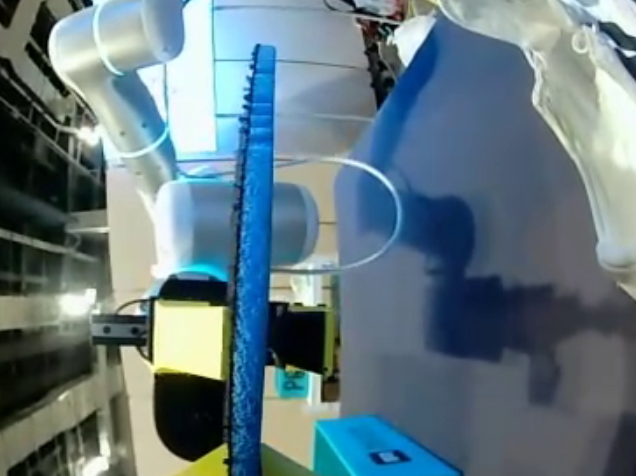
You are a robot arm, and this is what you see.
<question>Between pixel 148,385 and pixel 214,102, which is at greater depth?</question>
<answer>Pixel 148,385</answer>
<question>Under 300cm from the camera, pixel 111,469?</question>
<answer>No</answer>
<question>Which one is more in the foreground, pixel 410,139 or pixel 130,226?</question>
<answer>Pixel 410,139</answer>
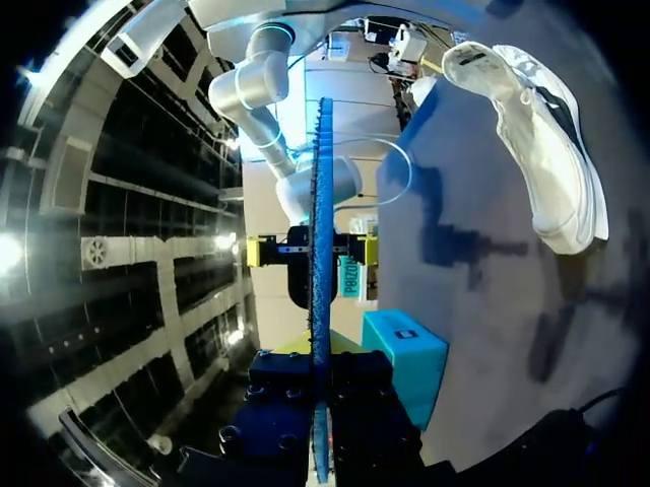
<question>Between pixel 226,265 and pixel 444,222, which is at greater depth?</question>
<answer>Pixel 226,265</answer>
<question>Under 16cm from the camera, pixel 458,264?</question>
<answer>No</answer>
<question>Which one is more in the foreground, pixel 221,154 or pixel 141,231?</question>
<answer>Pixel 141,231</answer>
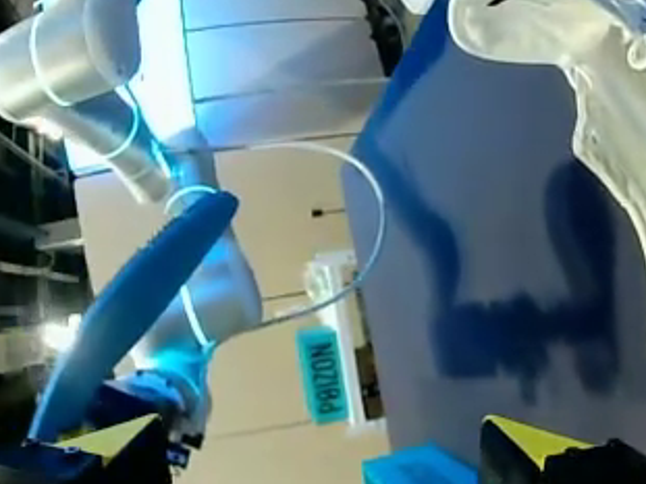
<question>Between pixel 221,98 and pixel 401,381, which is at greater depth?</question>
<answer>Pixel 221,98</answer>
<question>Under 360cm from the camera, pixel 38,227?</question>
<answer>No</answer>
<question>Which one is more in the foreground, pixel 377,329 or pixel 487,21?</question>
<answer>Pixel 487,21</answer>
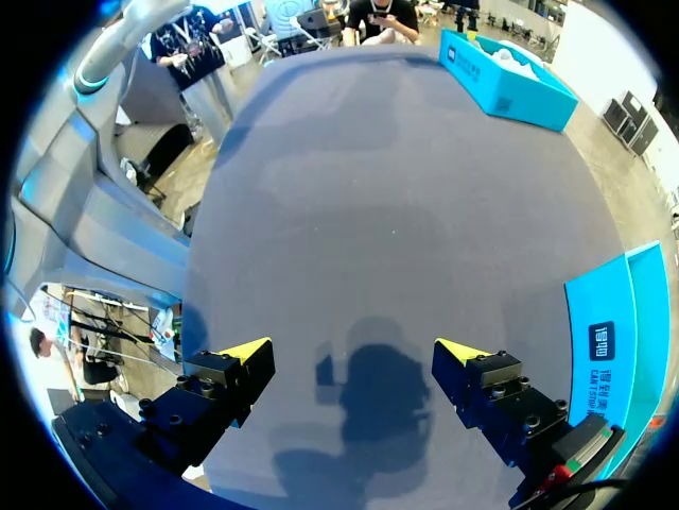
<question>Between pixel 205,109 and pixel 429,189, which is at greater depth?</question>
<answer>Pixel 205,109</answer>
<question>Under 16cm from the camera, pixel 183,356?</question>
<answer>No</answer>
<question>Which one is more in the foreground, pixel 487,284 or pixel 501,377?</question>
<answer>Pixel 501,377</answer>
